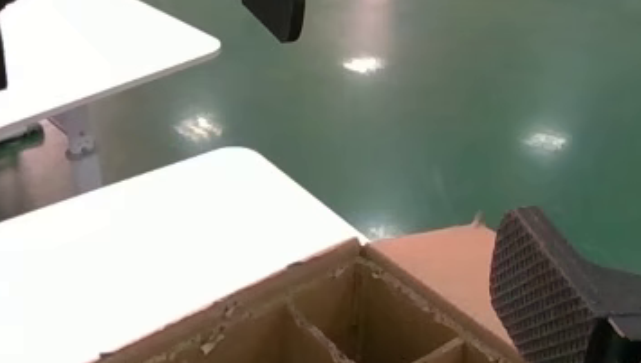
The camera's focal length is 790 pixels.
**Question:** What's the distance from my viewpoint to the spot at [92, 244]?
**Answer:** Close to 94.0 cm.

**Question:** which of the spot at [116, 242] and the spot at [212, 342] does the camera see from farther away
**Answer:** Farther: the spot at [116, 242]

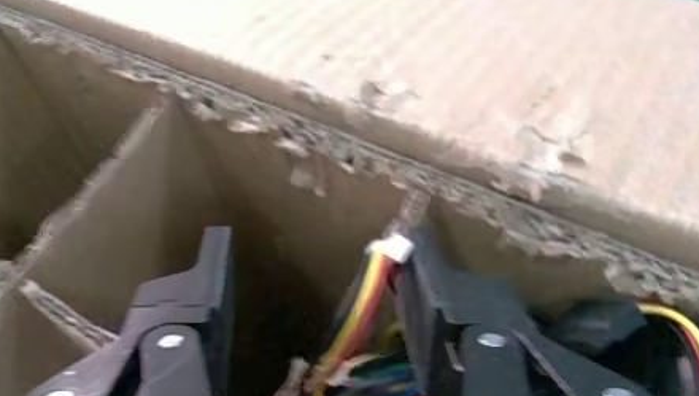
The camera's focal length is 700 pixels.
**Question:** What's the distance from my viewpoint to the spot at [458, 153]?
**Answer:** Close to 18.8 cm.

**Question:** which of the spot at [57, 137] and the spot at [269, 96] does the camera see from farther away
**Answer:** Farther: the spot at [57, 137]

